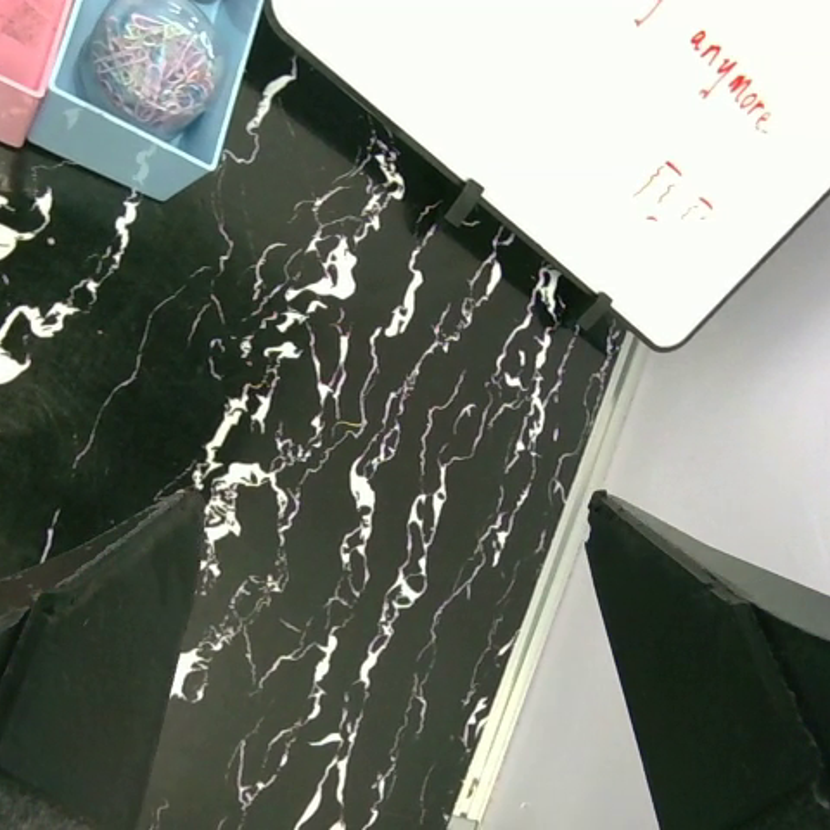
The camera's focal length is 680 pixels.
1. how far to the light blue bin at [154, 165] from the fingertips
Measure in centimetres.
25.3
